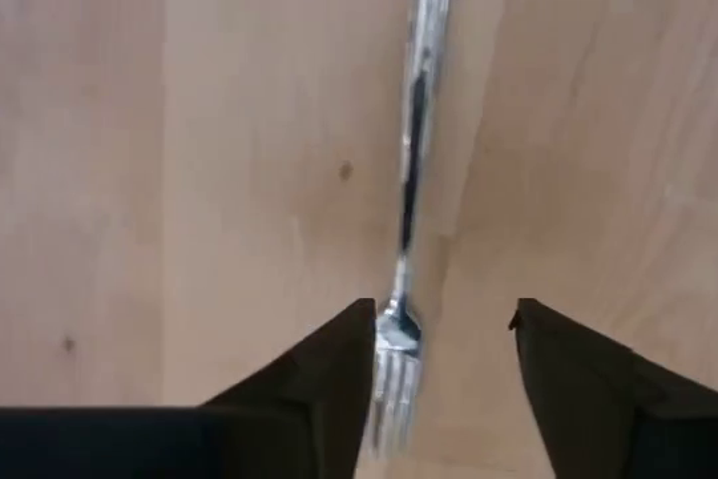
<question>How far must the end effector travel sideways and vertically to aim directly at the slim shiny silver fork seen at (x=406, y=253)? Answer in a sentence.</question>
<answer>1.3 centimeters to the left and 0.4 centimeters up should do it.</answer>
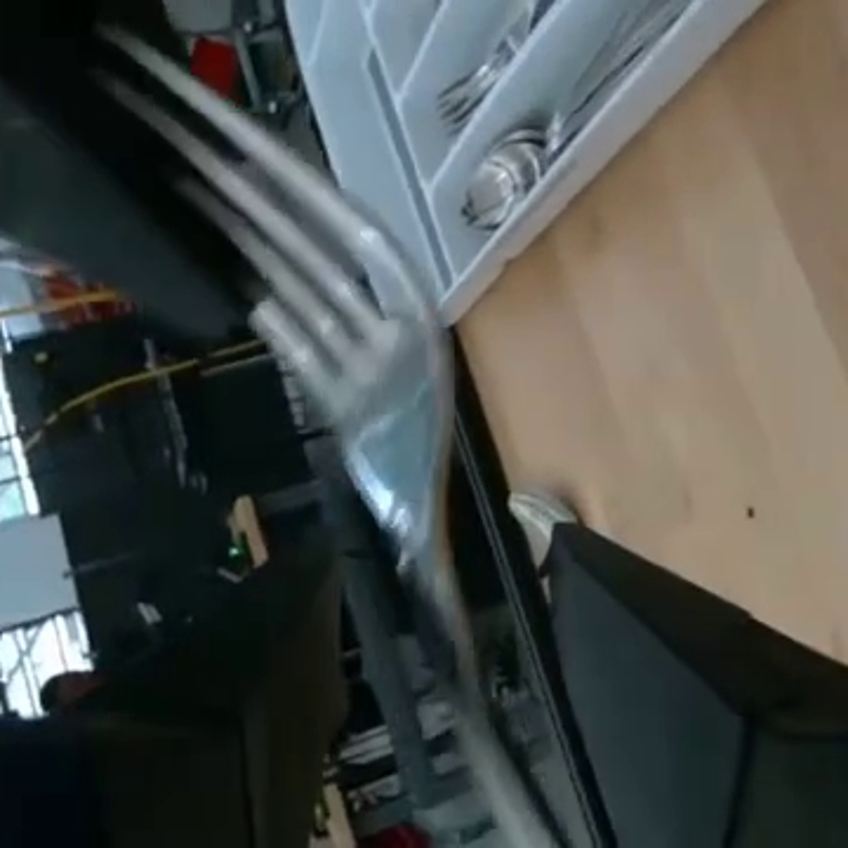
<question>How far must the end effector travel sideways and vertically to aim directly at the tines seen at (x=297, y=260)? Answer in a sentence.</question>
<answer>2.2 centimeters to the left and 4.2 centimeters up should do it.</answer>
